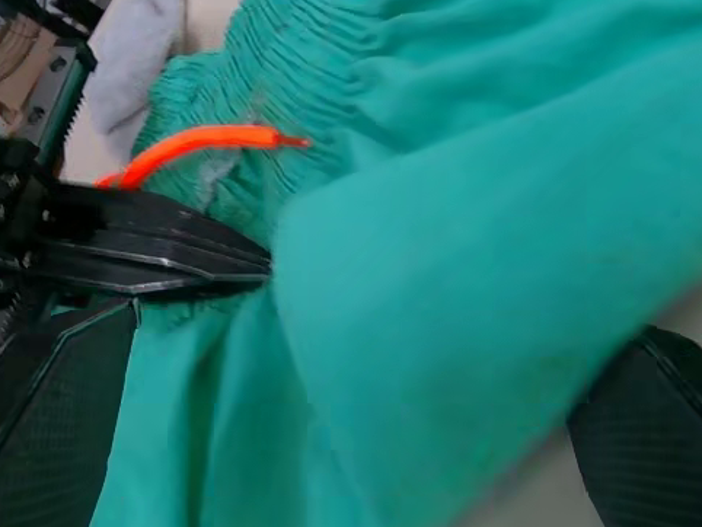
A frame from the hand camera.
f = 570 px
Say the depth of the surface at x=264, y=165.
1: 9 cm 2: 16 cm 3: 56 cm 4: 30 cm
2
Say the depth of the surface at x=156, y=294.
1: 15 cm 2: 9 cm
1
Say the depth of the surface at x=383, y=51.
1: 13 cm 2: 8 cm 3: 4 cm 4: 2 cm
1
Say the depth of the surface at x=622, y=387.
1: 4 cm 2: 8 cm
2
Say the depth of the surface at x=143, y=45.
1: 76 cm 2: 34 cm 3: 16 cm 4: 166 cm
2
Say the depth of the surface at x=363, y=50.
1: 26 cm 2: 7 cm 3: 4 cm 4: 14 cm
4
